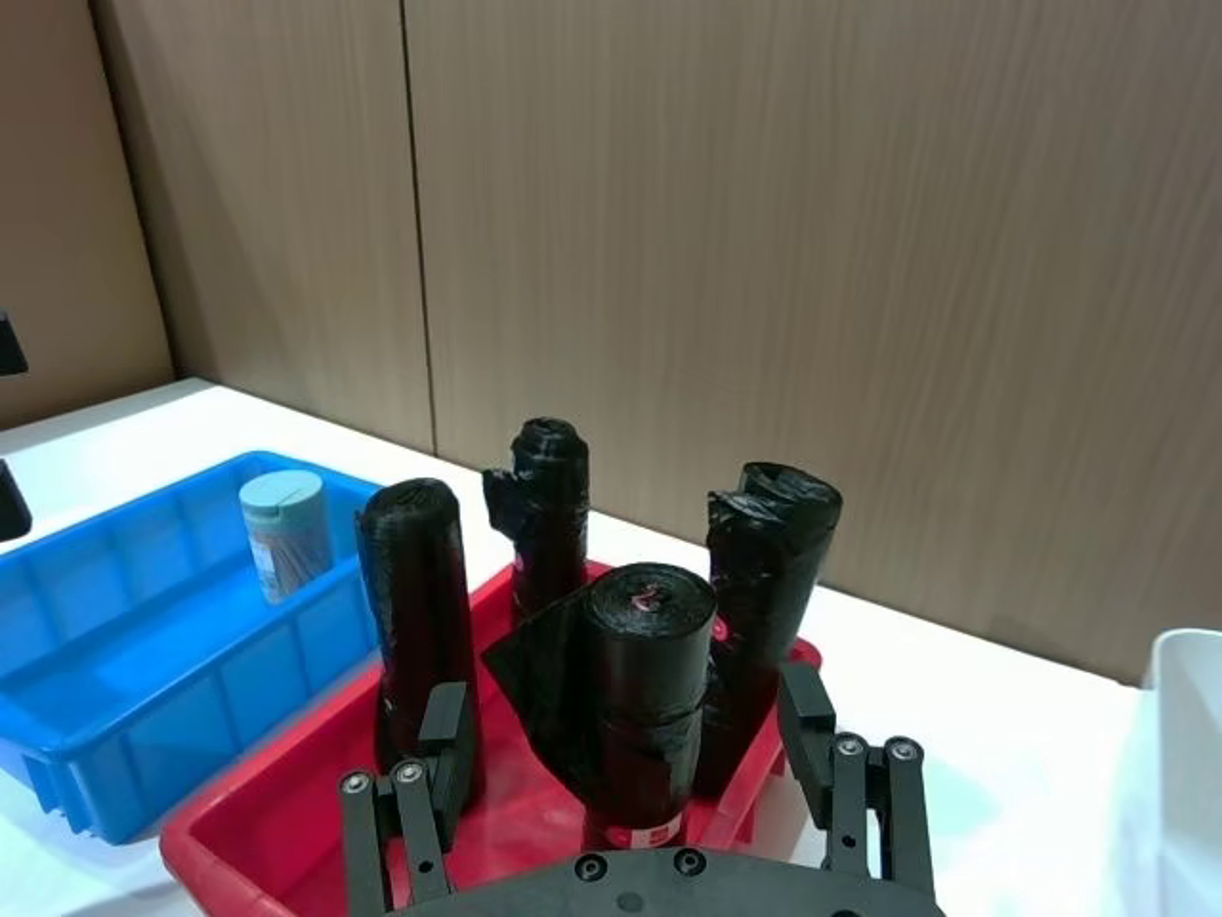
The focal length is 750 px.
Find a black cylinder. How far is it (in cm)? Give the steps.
Position in the image: (541, 497)
Endpoints: (491, 521), (585, 521)
Size in pixels = 585 - 491 = 94 px
Real size ≈ 4.8 cm
Distance = focal length * real size / size in pixels = 750 * 4.8 / 94 = 38.3 cm
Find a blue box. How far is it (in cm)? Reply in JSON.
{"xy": [149, 663], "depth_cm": 44.3}
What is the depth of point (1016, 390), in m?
0.433
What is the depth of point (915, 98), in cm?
40.7
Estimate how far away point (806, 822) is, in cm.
36.8
